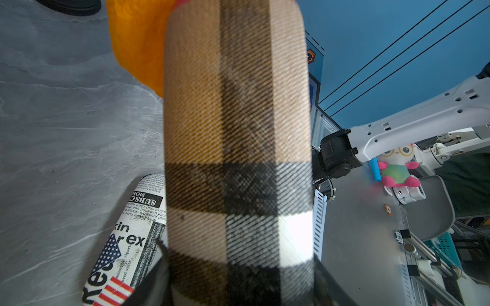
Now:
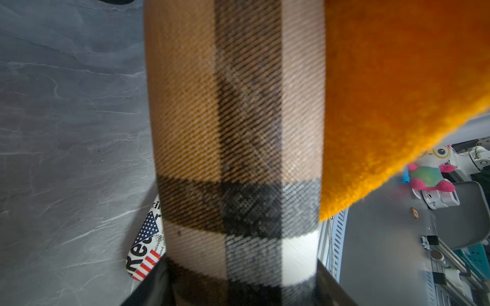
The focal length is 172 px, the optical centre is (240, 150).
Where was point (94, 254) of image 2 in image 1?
[44, 290]
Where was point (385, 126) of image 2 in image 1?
moved
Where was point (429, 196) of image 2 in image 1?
[400, 192]
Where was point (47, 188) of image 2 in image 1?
out of view
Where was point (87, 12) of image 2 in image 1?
[42, 23]
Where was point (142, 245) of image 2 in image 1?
[102, 273]
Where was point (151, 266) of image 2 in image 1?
[111, 295]
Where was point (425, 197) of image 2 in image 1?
[396, 193]
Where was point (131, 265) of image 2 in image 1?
[88, 298]
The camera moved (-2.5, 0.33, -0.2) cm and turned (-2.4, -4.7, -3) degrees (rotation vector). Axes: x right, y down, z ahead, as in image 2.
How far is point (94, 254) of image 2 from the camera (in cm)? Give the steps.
Same point in image 1: (44, 290)
Lens distortion: small, but non-square pixels can throw off triangulation
Estimated depth ≈ 21.5 cm
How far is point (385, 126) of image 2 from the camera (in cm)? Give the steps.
Same point in image 1: it moved, so can't triangulate
Estimated depth ≈ 6.3 cm
